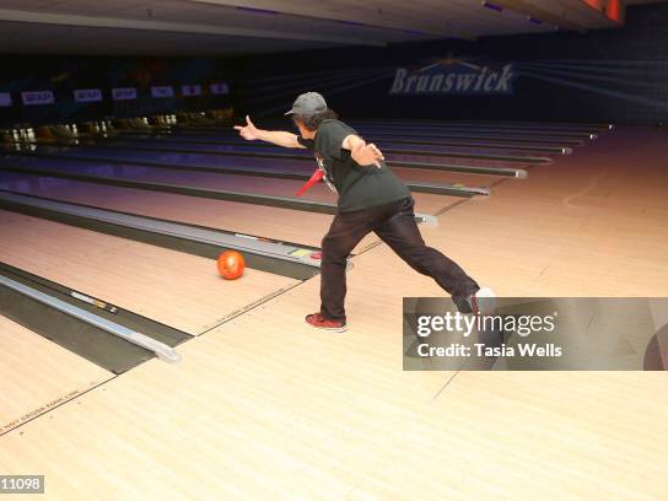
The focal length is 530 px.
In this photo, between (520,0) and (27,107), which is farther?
(27,107)

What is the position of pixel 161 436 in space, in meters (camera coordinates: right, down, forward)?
(-0.56, 0.61, 1.74)

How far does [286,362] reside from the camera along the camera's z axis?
216cm

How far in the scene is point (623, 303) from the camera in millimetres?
2516

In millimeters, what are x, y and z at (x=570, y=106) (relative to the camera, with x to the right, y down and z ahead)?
(4772, -2912, 10754)

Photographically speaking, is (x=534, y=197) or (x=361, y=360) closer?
(x=361, y=360)

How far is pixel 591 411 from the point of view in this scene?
1762mm

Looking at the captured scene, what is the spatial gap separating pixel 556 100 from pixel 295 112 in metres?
10.2

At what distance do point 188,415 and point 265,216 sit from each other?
2.78 metres

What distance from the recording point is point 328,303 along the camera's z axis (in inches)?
92.3

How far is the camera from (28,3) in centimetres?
609

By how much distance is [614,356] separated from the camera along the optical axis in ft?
6.85

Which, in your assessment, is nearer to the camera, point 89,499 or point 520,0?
point 89,499

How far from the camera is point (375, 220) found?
2.14 meters

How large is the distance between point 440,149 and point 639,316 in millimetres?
5825

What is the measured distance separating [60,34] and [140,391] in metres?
8.61

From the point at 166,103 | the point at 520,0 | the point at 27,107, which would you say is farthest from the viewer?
the point at 166,103

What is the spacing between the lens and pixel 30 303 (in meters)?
2.83

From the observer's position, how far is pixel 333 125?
2.03 metres

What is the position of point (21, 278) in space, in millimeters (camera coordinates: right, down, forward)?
(-1894, 167, 3239)

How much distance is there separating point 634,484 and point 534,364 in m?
0.66

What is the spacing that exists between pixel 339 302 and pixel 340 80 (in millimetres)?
12298

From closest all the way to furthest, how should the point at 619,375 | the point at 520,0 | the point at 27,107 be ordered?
the point at 619,375 → the point at 520,0 → the point at 27,107
